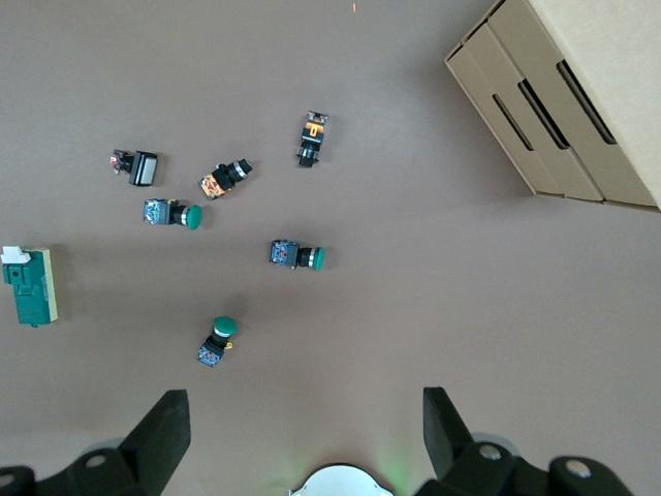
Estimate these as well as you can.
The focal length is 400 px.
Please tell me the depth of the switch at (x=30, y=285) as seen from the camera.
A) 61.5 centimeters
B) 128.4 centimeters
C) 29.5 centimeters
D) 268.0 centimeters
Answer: A
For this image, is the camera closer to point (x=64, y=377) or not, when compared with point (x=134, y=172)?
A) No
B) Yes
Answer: A
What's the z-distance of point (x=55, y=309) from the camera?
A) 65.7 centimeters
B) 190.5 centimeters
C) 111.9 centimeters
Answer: A
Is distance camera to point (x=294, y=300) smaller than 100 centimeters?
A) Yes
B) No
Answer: A
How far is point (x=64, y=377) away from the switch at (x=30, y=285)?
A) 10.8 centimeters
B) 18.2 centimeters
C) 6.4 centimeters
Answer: B
